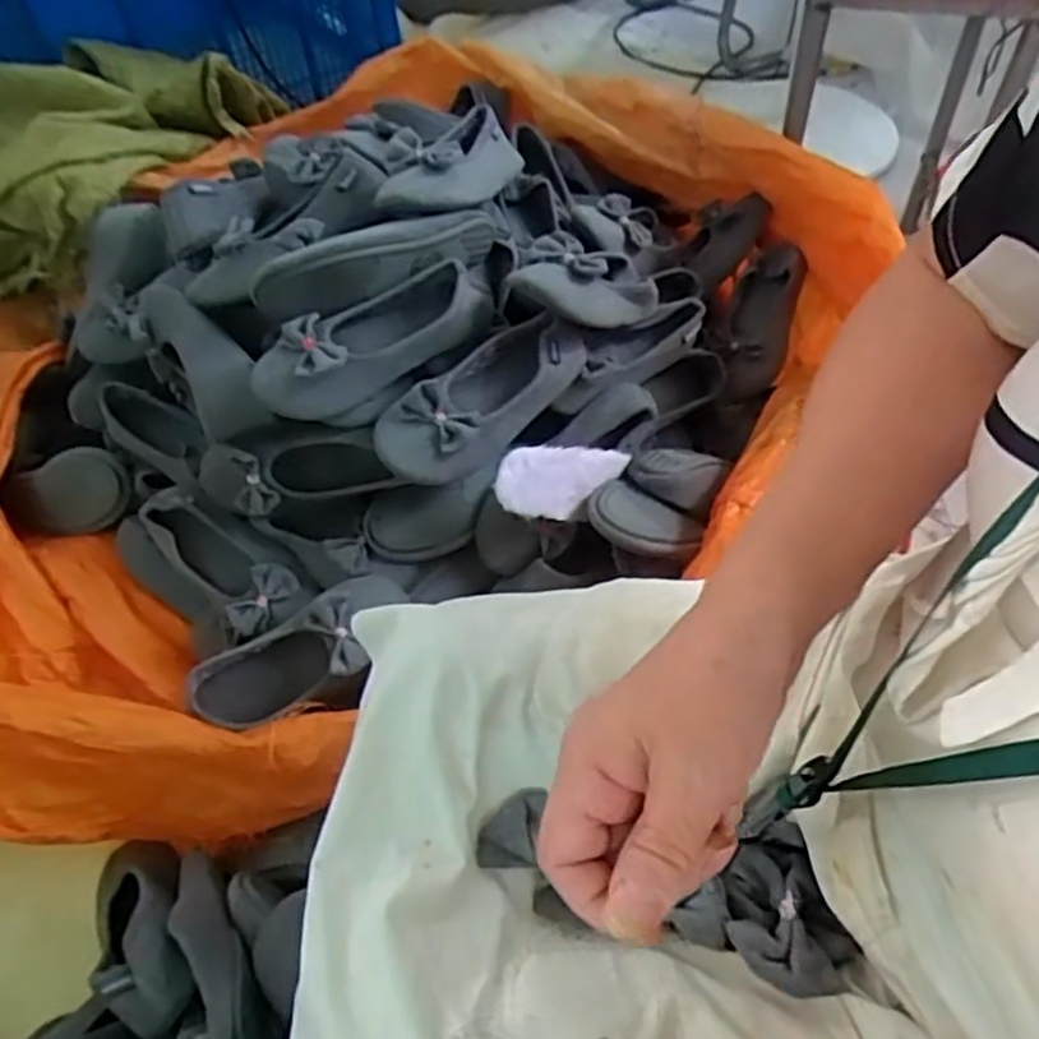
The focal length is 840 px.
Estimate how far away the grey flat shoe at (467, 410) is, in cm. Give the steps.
Edge pixels: (383, 464), (583, 340)
Real size across the view: about 22.8 cm
Apparent size = sqrt((583 - 383)^2 + (464 - 340)^2) = 235 px
Depth = focal length * real size / apparent size = 840 * 22.8 / 235 = 81.5 cm
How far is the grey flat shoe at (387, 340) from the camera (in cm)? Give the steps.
Edge pixels: (253, 391), (493, 298)
Real size across the view: about 24.7 cm
Apparent size = sqrt((493 - 253)^2 + (391 - 298)^2) = 257 px
Depth = focal length * real size / apparent size = 840 * 24.7 / 257 = 80.7 cm
